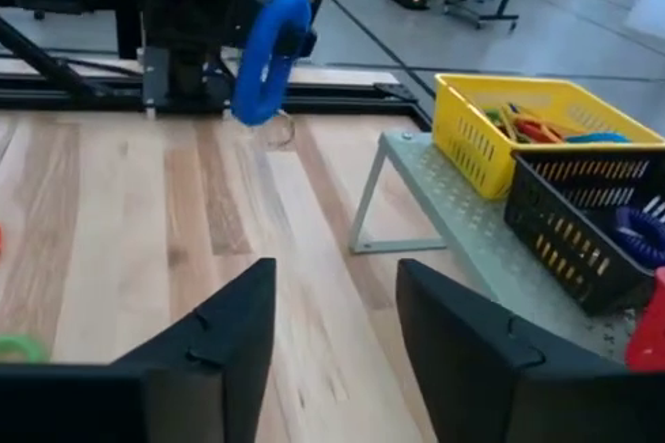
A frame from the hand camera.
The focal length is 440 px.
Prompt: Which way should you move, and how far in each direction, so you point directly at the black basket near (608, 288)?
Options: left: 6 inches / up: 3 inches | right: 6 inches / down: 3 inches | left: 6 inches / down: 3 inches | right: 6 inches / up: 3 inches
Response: right: 6 inches / down: 3 inches

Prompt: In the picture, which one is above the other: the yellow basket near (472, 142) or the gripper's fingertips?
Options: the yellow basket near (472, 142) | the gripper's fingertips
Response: the yellow basket near (472, 142)

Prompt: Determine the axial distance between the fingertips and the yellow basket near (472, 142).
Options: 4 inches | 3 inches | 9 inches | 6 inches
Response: 9 inches

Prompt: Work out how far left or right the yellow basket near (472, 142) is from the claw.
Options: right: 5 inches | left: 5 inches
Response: right: 5 inches

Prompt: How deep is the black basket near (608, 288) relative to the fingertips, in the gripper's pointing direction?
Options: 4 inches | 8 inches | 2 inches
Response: 4 inches

